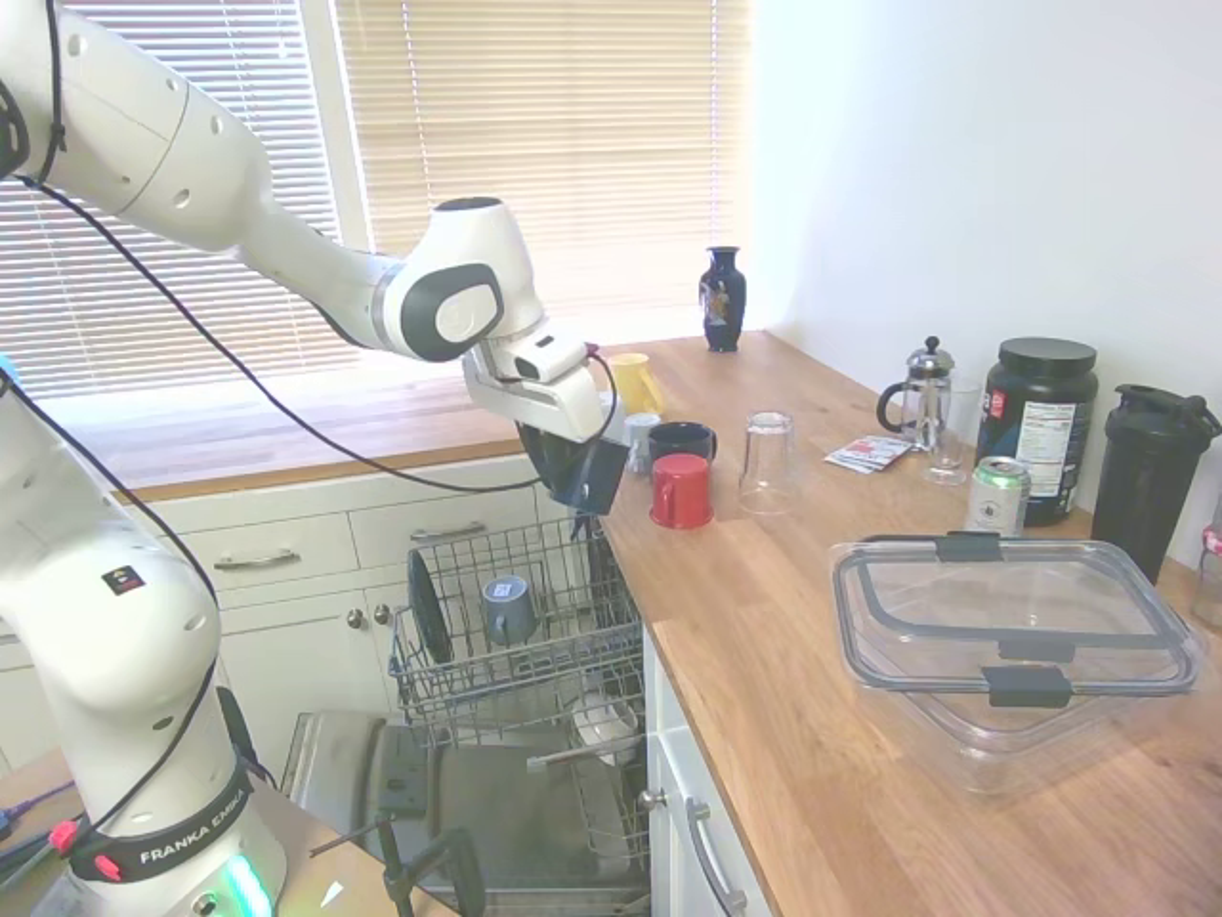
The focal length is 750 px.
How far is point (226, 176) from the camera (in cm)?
51.9
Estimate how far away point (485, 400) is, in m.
0.893
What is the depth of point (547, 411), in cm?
81.0
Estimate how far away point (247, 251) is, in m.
0.637
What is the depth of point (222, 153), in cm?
51.3
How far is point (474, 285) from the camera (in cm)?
69.6
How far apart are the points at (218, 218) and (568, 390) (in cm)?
34.9
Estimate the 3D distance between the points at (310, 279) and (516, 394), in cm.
24.1
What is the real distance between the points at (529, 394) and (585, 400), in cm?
7.3
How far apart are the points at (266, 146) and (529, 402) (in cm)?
36.0
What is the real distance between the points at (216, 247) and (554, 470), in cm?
43.9
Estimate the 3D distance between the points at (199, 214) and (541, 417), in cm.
38.9
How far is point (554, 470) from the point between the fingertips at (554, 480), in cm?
3.0
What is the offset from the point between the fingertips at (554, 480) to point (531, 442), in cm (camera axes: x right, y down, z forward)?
-2.4, -4.6, -3.5
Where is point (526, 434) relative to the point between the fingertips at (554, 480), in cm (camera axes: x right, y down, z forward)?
-3.1, -5.5, -3.5
